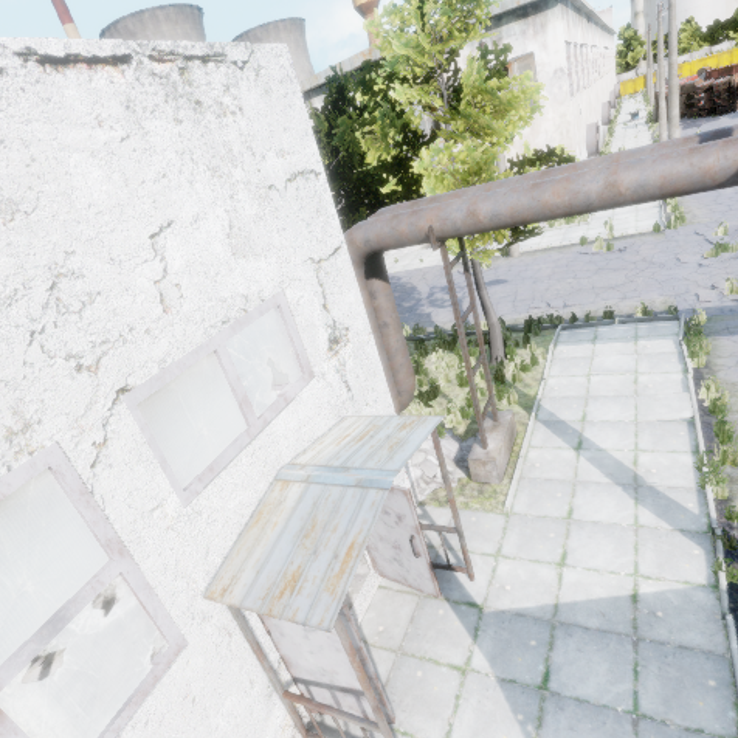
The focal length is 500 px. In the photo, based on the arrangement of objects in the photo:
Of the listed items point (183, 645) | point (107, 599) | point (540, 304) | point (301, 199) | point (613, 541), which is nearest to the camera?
point (183, 645)

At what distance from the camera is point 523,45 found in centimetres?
2439

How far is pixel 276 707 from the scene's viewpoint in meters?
5.97

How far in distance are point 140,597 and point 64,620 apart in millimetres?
689

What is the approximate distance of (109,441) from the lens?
4.26 meters

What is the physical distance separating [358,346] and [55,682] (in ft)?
25.1

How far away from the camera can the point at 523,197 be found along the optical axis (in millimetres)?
7159

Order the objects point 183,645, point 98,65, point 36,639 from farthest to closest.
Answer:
point 183,645 → point 98,65 → point 36,639

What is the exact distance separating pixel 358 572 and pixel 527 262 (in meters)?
17.0

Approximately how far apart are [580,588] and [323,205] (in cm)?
680

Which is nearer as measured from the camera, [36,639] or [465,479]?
[36,639]

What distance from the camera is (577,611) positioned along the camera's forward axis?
6982 millimetres

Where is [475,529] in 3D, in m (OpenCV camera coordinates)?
(1.89, 2.88, 8.86)

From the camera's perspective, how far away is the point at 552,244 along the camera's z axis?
74.4 feet

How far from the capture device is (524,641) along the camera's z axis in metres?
6.80

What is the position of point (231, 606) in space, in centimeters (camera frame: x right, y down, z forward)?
(-148, 255, 524)

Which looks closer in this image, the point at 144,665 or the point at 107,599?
the point at 144,665

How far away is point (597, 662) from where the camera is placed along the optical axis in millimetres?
6302

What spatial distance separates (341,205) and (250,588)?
11925 mm

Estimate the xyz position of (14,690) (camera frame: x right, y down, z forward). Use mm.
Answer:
(-6060, 5497, 8237)

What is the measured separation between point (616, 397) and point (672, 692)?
6611 millimetres

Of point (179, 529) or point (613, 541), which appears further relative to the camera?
point (613, 541)

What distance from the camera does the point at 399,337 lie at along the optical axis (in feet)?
34.4
